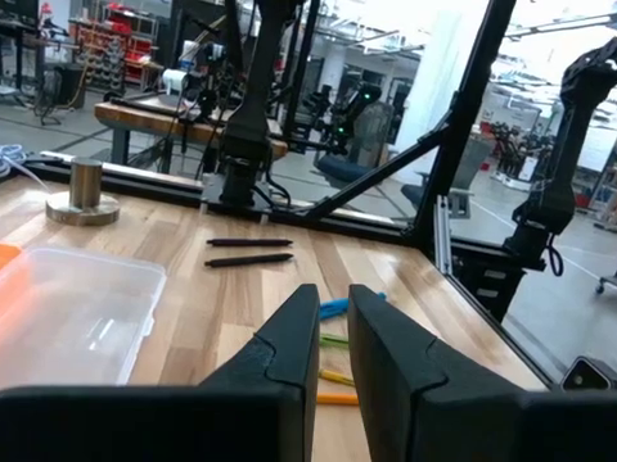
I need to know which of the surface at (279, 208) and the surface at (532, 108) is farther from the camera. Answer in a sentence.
I think the surface at (532, 108).

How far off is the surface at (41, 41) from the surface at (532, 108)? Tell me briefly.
Estimated: 5.51 m.

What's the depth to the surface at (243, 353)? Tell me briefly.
About 0.07 m.

